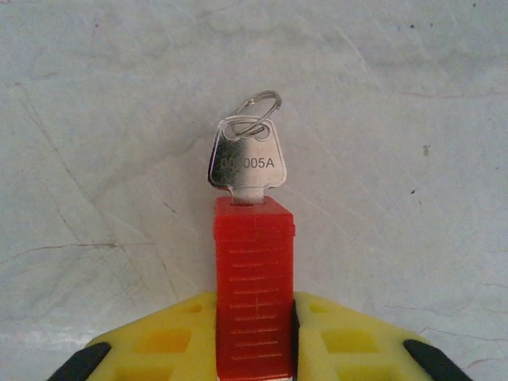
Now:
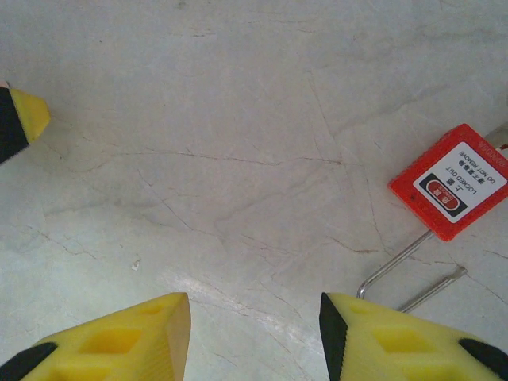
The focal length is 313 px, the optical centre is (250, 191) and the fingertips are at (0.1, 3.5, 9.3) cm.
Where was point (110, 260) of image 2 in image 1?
out of view
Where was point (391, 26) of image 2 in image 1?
[160, 9]
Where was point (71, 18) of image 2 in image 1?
out of view
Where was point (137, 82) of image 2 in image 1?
out of view
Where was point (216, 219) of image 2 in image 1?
out of view
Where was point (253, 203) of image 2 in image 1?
out of view
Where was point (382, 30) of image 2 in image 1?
[144, 12]
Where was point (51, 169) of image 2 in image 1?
out of view
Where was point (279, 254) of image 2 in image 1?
out of view
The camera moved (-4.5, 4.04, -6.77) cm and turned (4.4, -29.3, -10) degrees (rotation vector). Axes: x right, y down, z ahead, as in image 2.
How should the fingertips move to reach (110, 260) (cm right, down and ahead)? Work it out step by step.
Match in image 1: out of view, so can't triangulate
Depth ≈ 23.5 cm
Right of the camera = (x − centre x) × depth ÷ focal length = (110 − 250) × 23.5 ÷ 313 = -10.5 cm
Down from the camera = (y − centre y) × depth ÷ focal length = (260 − 191) × 23.5 ÷ 313 = 5.2 cm
From the fingertips = (right, down, depth) − fingertips = (-10.5, 5.2, 23.5) − (0.1, 3.5, 9.3) = (-10.6, 1.7, 14.2) cm
Between the fingers? no
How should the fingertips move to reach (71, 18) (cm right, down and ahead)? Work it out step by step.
Match in image 1: out of view, so can't triangulate
Depth ≈ 24.0 cm
Right of the camera ≈ -13.9 cm
Down from the camera ≈ -13.4 cm
From the fingertips = (right, down, depth) − fingertips = (-13.9, -13.4, 24.0) − (0.1, 3.5, 9.3) = (-14.0, -16.9, 14.7) cm
Between the fingers? no
